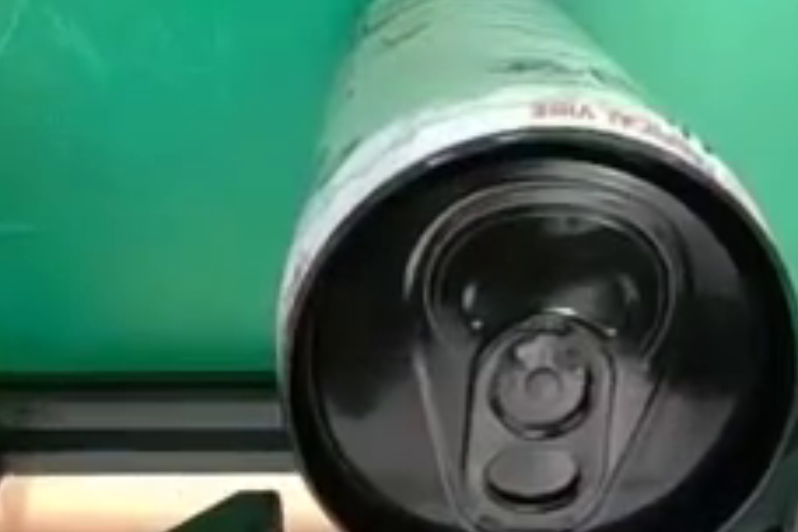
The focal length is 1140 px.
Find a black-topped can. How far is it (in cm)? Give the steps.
Position in the image: (537, 309)
Edge pixels: (299, 231), (794, 371)
Apparent size = √((794 − 299)² + (371 − 231)²) = 514 px
True size ≈ 5.4 cm
Depth = focal length × true size / apparent size = 1140 × 5.4 / 514 = 12.0 cm
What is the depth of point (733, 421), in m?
0.124
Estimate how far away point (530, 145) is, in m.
0.109
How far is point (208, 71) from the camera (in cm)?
24.5
